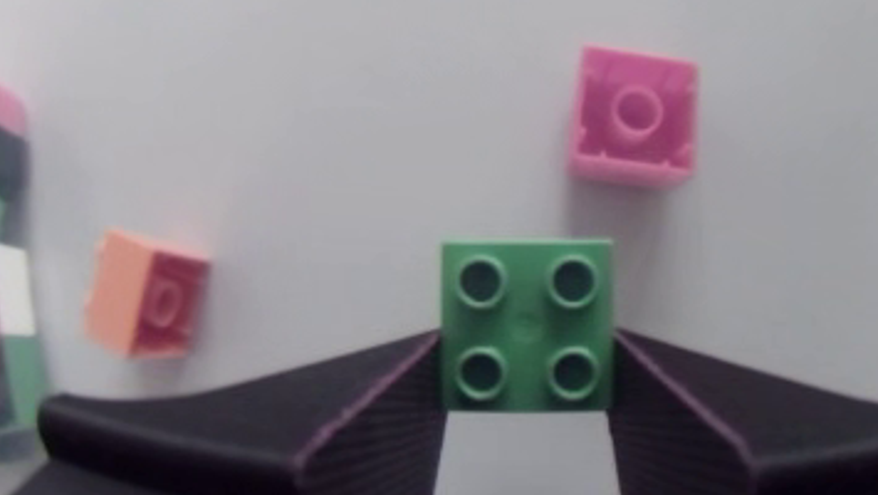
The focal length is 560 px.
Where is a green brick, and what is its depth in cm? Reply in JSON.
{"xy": [528, 320], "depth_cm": 9.4}
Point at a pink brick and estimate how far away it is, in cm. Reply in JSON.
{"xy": [636, 115], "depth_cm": 14.4}
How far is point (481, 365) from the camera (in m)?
0.093
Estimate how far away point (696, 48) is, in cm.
16.8
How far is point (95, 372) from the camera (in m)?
0.141
